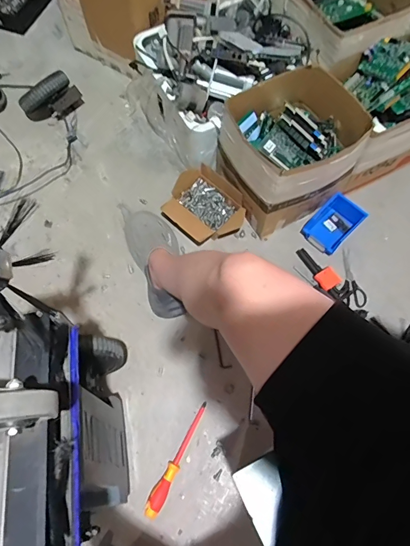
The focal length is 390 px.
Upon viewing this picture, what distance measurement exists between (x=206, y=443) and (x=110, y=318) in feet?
1.262

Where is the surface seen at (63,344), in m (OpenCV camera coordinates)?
(-0.219, 0.111, 0.608)

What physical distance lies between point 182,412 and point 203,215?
0.514 meters

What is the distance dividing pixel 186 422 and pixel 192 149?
2.286 feet

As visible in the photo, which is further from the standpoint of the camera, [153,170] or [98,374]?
[153,170]

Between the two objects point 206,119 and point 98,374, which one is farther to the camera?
point 206,119

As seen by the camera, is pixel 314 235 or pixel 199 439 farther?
pixel 314 235

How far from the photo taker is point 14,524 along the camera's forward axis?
462 millimetres

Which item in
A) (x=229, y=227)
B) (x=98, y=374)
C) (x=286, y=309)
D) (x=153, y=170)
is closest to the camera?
(x=286, y=309)

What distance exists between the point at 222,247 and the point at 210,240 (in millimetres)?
38

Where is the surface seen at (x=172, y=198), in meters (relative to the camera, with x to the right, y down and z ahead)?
(-0.090, -0.210, 1.101)

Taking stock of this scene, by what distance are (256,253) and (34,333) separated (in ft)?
2.207

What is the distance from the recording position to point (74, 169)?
1.166m

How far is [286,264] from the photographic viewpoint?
1.061 m

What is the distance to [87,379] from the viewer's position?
82.8 centimetres

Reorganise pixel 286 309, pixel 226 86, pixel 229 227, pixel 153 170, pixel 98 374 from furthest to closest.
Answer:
pixel 153 170, pixel 229 227, pixel 226 86, pixel 98 374, pixel 286 309

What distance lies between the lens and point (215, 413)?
910 mm

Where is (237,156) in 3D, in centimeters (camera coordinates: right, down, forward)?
(7.7, -27.8, 93.3)

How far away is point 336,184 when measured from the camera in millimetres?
1017

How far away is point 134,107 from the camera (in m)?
1.230

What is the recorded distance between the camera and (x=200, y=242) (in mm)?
1045

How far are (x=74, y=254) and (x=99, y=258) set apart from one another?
7.3cm

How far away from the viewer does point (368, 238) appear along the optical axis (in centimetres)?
110.1
